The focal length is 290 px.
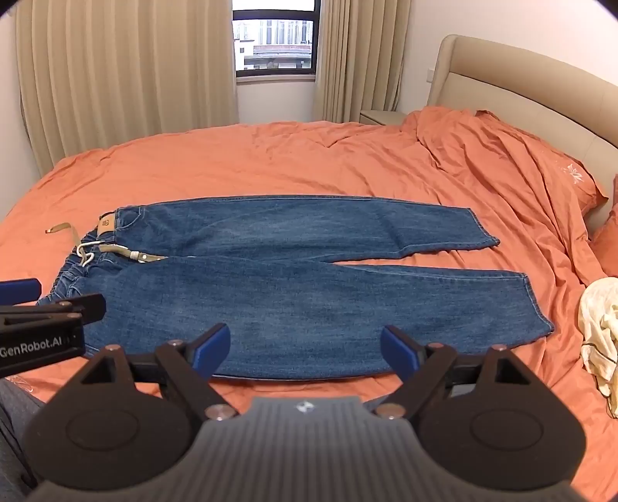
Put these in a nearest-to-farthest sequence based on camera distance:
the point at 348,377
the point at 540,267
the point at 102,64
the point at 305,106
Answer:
1. the point at 348,377
2. the point at 540,267
3. the point at 102,64
4. the point at 305,106

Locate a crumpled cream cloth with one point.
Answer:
(598, 332)

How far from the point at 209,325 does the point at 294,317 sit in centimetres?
12.4

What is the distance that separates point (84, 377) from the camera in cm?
5.7

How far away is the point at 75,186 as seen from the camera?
2.251ft

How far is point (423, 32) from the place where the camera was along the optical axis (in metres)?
1.341

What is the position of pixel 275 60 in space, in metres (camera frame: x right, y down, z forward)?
(-0.247, -1.343, 1.590)

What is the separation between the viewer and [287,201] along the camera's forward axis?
2.115ft

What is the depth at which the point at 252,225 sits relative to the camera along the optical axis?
1.875 feet

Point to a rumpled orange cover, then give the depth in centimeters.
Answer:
[502,162], 75.4 centimeters

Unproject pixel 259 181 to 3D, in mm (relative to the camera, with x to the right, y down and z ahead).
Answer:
(-135, -199, 711)

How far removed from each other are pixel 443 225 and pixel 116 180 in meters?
0.926

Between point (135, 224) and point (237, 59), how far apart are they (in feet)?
5.109

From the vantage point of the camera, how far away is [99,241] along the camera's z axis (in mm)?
487

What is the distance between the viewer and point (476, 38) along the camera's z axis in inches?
37.24

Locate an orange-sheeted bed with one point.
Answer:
(270,162)

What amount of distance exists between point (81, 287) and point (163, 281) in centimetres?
16.2

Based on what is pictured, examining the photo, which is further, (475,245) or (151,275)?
(475,245)

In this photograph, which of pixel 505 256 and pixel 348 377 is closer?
pixel 348 377

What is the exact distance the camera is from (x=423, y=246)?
0.546 metres
